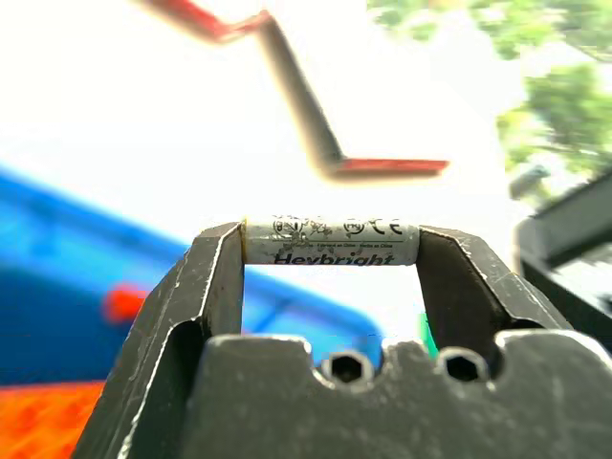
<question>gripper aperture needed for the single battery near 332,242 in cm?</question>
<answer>It's about 1.3 centimetres across.</answer>
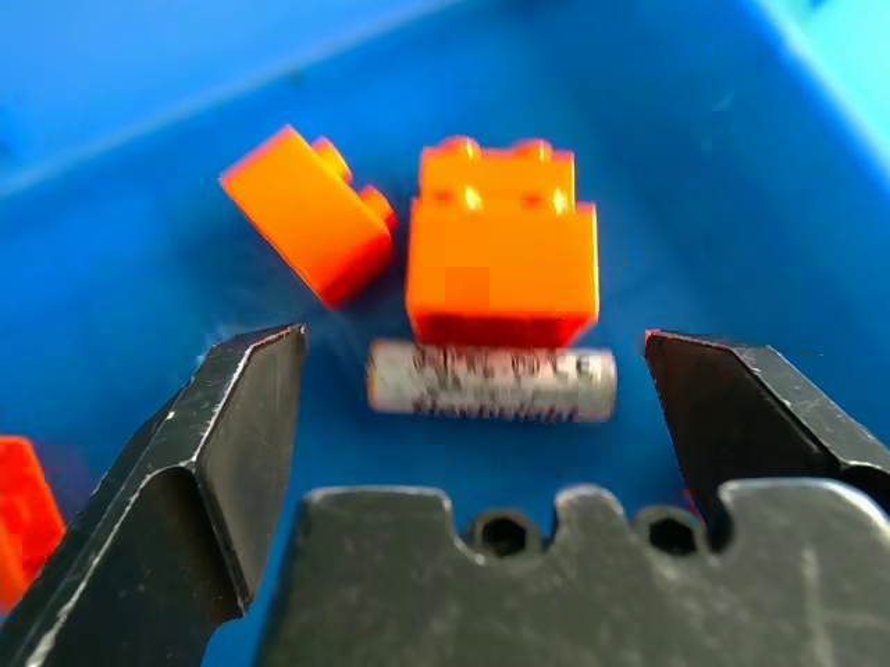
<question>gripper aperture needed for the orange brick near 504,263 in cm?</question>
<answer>It's about 3.3 centimetres across.</answer>
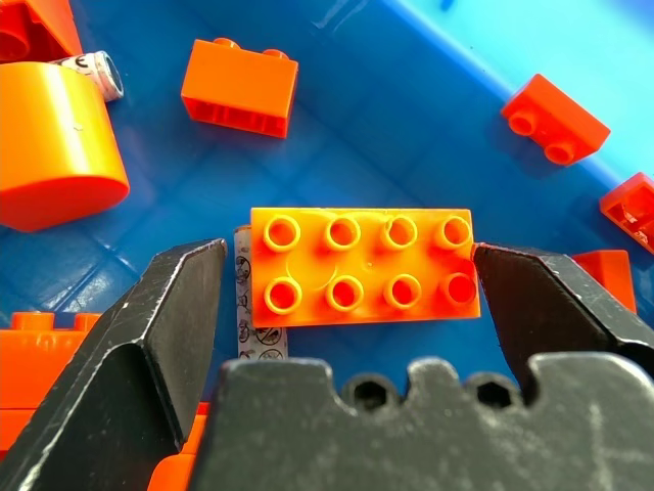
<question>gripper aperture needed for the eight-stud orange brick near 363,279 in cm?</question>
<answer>It's about 2.9 centimetres across.</answer>
